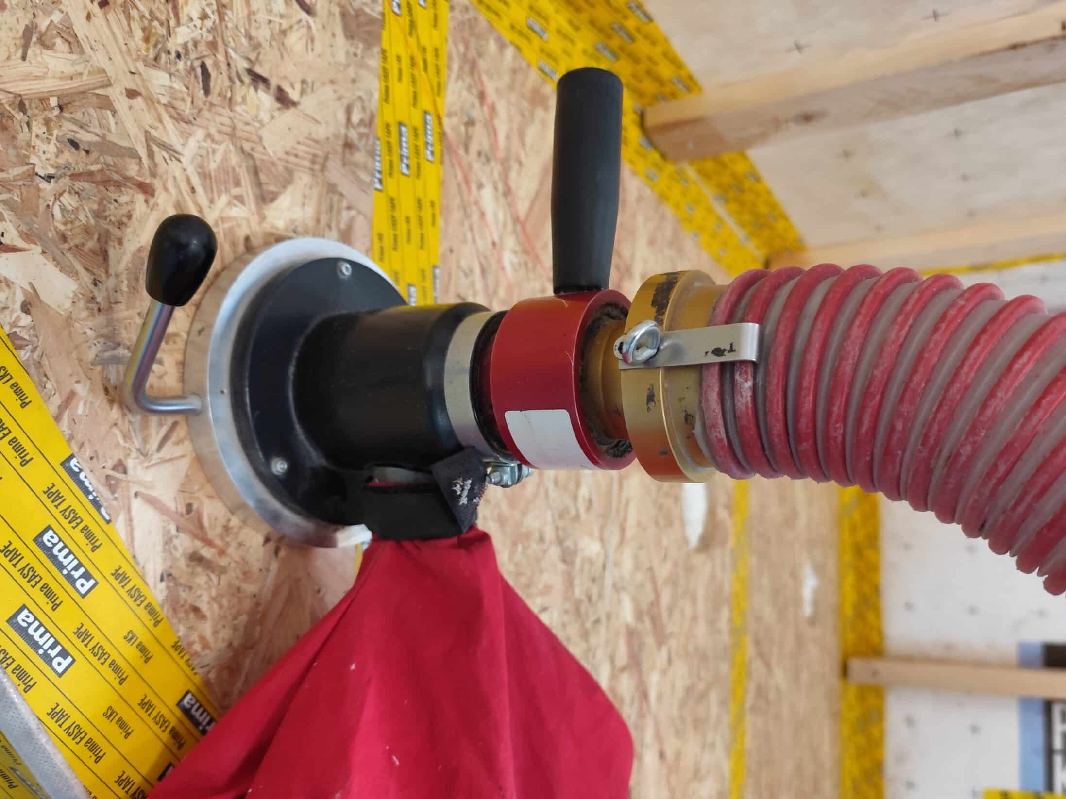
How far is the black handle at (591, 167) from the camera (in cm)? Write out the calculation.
Endpoints: (590, 67), (580, 293)
Physical span ≈ 9.9 cm
Apparent span = √((590 - 580)² + (293 - 67)²) = 226 px
Focal length ≈ 830 px
Distance from the camera = focal length × physical span / apparent span = 830 × 9.9 / 226 = 36.4 cm
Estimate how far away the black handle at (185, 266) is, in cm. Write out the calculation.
Endpoints: (181, 213), (181, 306)
Physical span ≈ 3.7 cm
Apparent span = 306 - 213 = 93 px
Distance from the camera = focal length × physical span / apparent span = 830 × 3.7 / 93 = 33.0 cm
